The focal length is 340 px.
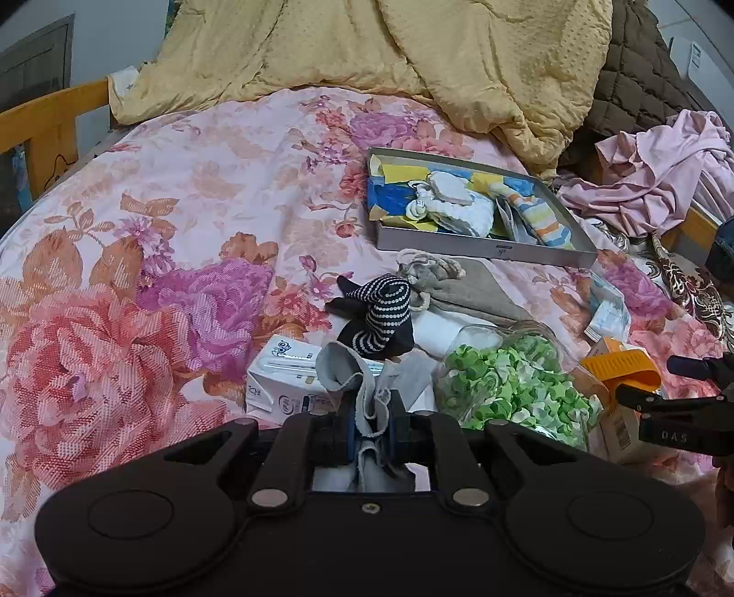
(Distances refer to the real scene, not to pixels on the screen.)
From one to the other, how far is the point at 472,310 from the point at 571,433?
0.151m

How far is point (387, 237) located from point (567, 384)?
10.59 inches

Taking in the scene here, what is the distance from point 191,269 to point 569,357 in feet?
1.245

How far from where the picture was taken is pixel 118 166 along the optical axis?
0.846 feet

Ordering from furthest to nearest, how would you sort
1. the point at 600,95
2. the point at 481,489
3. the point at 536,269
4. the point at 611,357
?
the point at 600,95 > the point at 536,269 > the point at 611,357 > the point at 481,489

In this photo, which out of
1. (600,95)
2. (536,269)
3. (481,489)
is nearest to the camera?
(481,489)

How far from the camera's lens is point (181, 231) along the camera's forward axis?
0.284m

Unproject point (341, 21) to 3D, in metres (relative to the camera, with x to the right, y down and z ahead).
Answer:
(-0.074, -0.725, 0.609)

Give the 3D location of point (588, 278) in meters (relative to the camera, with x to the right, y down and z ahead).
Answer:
(0.312, -0.055, 0.419)

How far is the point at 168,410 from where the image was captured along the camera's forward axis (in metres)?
0.178

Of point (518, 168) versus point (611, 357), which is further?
point (518, 168)

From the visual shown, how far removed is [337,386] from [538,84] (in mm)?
892

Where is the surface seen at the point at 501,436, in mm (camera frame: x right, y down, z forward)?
(35, 32, 84)

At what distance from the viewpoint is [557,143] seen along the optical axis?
62.9 centimetres

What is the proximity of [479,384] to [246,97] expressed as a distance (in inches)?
26.89

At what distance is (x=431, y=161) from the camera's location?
0.591 metres

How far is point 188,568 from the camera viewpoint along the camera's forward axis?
0.036m

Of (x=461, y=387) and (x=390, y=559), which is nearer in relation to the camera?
(x=390, y=559)

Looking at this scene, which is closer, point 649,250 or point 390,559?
point 390,559

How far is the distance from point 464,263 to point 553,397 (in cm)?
20.3

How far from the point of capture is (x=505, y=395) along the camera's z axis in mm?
223

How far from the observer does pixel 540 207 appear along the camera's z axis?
485mm

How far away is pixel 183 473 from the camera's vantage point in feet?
0.202
